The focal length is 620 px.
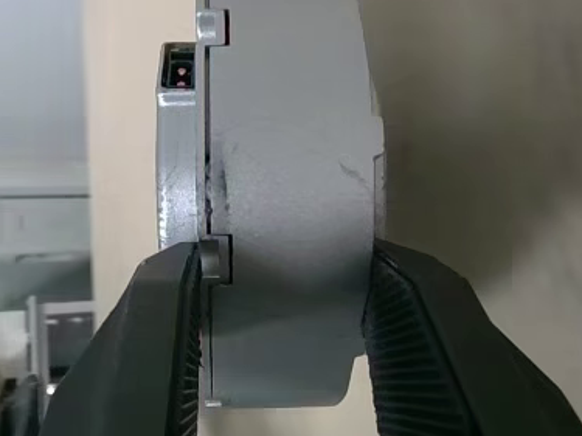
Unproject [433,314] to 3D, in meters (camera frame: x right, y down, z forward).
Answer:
(0.017, 0.011, 0.076)

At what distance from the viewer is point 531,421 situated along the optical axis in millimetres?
66

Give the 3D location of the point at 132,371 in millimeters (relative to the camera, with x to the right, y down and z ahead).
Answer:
(-17, 16, 64)

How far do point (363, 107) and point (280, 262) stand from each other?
0.085 feet

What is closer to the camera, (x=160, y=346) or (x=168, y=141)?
(x=160, y=346)

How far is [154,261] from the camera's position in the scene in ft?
0.274

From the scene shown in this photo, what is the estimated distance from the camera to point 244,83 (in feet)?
0.304

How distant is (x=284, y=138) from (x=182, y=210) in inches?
0.81

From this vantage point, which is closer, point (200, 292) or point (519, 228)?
point (200, 292)

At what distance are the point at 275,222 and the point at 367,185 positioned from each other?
0.014 m

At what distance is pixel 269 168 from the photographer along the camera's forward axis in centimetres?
8.9

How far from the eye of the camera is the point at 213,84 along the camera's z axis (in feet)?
0.303

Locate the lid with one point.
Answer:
(180, 160)

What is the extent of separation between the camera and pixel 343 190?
0.090 m

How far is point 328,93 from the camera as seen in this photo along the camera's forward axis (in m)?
0.092

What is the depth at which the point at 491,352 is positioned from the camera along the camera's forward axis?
2.82 inches

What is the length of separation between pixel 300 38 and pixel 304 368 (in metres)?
0.052

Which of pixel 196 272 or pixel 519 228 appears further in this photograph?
pixel 519 228
